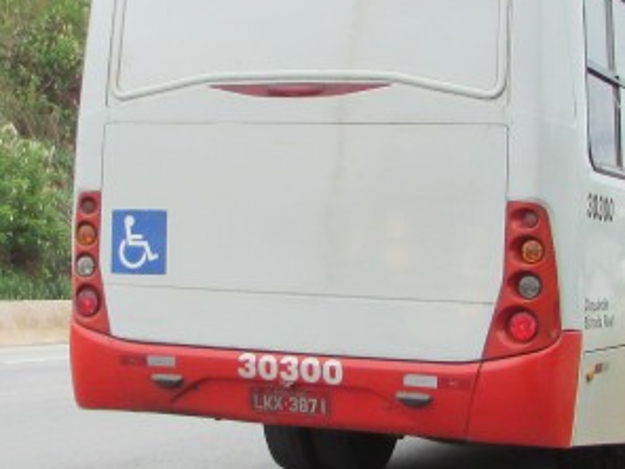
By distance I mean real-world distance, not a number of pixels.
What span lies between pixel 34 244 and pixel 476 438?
20502 mm

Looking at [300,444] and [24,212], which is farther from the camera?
[24,212]

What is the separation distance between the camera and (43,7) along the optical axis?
107 feet

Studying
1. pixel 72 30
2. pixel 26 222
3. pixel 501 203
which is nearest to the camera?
pixel 501 203

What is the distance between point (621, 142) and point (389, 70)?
1602mm

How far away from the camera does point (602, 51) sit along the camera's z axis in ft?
23.6

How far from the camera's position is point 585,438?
6701mm

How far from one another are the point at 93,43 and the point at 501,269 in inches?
101

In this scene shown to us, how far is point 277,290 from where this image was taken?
673cm

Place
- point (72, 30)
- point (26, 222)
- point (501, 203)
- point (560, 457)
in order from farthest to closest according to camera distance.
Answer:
point (72, 30)
point (26, 222)
point (560, 457)
point (501, 203)

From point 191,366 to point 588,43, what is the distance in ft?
8.31

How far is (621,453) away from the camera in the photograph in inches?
318

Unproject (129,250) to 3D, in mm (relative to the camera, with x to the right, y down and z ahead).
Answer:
(-913, 76, 7104)

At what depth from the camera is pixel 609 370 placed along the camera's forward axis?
22.9 ft

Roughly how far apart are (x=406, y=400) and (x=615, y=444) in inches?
79.4

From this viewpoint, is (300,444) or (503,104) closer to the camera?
(503,104)

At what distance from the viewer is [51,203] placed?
2640 cm

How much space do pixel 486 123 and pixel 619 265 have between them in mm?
1304

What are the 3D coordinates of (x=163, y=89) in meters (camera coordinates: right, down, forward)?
(-0.76, -0.74, 7.16)

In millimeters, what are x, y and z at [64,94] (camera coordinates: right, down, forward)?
(-5628, -3211, 32067)

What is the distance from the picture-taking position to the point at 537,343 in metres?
6.24

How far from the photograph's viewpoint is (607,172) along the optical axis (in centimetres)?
705

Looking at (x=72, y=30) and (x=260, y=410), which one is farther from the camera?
(x=72, y=30)
